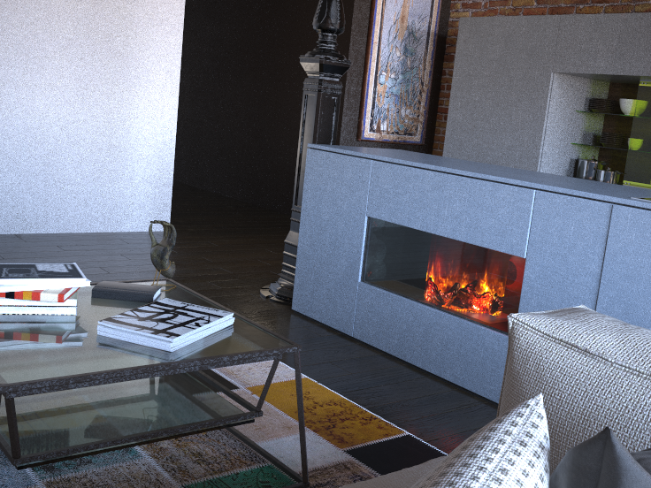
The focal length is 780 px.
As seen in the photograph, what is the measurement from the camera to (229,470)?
2.19 metres

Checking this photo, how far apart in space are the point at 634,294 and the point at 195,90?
680 cm

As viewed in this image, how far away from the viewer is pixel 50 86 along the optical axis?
508 cm

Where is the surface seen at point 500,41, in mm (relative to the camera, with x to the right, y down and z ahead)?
(1285, -1493, 5726)

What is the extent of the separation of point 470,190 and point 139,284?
1.28 metres

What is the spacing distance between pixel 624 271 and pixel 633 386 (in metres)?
1.17

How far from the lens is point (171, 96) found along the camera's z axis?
5596mm

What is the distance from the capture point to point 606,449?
673 millimetres

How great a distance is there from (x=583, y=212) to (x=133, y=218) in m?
3.75

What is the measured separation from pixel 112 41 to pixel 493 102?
2.73 m

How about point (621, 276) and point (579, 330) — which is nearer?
point (579, 330)

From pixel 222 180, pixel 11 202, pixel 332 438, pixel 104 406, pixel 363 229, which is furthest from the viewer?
pixel 222 180

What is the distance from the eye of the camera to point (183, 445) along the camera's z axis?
7.61 feet

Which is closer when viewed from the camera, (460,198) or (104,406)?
(104,406)

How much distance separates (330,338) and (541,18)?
123 inches

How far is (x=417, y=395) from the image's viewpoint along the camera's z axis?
9.62 ft

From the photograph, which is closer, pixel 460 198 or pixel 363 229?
pixel 460 198

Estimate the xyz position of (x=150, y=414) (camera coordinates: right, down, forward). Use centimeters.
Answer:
(-45, 44, 205)

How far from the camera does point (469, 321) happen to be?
301 centimetres

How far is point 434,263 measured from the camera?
3152 mm

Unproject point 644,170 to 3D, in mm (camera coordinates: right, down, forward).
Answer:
(2144, -496, 5206)

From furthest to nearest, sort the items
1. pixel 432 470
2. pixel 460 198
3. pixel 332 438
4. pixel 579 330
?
pixel 460 198 → pixel 332 438 → pixel 579 330 → pixel 432 470

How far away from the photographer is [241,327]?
2167 millimetres
